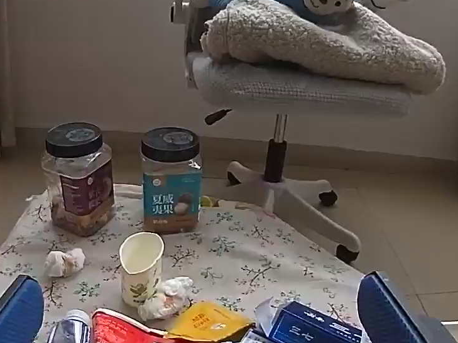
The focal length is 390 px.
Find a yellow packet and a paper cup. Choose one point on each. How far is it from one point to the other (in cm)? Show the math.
Yellow packet: pixel (213, 323), depth ≈ 43.9 cm
Paper cup: pixel (140, 252), depth ≈ 49.0 cm
Difference across the image ≈ 12.1 cm
Depth difference = 49.0 - 43.9 = 5.1 cm
Distance = √(difference across the image² + depth difference²) = √(12.1² + 5.1²) = 13.1 cm
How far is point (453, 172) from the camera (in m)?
1.522
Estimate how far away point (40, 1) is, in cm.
129.5
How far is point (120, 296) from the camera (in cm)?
50.5
